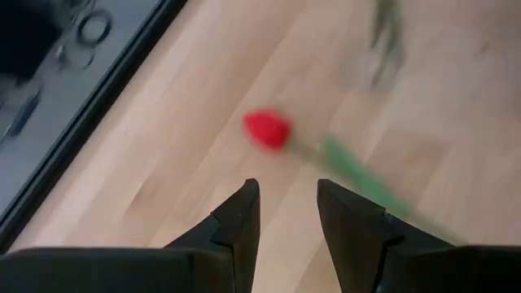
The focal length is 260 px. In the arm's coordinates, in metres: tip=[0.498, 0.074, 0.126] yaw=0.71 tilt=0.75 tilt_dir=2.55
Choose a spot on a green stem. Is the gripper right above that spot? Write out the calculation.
Green stem: pixel (358, 174)
Where the gripper would land: (310, 223)
Gap right in the image ≈ 0.044 m
Gap up in the image ≈ 0.039 m
Image right, in the arm's axes = (cos(yaw), sin(yaw)) = (cos(0.71), sin(0.71)) = (0.758, 0.652)
Image up, in the arm's axes = (-sin(yaw), cos(yaw)) = (-0.652, 0.758)
Move = gap right · image right + gap up · image up = 0.044 · (0.758, 0.652) + 0.039 · (-0.652, 0.758) = (0.008, 0.058) m
New position = tip + move = (0.498, 0.074) + (0.008, 0.058) = (0.506, 0.132) m
Distance to move = √(0.008² + 0.058²) = 0.059 m
Lined up (within 0.02 m)? 0.059 ≥ 0.02, so no
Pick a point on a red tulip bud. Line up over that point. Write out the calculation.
Red tulip bud: pixel (266, 129)
Where the gripper would land: (310, 223)
Gap right in the image ≈ -0.037 m
Gap up in the image ≈ 0.091 m
Image right, in the arm's axes = (cos(yaw), sin(yaw)) = (cos(0.71), sin(0.71)) = (0.758, 0.652)
Image up, in the arm's axes = (-sin(yaw), cos(yaw)) = (-0.652, 0.758)
Move = gap right · image right + gap up · image up = -0.037 · (0.758, 0.652) + 0.091 · (-0.652, 0.758) = (-0.087, 0.045) m
New position = tip + move = (0.498, 0.074) + (-0.087, 0.045) = (0.411, 0.119) m
Distance to move = √((-0.087)² + 0.045²) = 0.098 m
Lined up to begin with (within 0.02 m)? 0.098 ≥ 0.02, so no
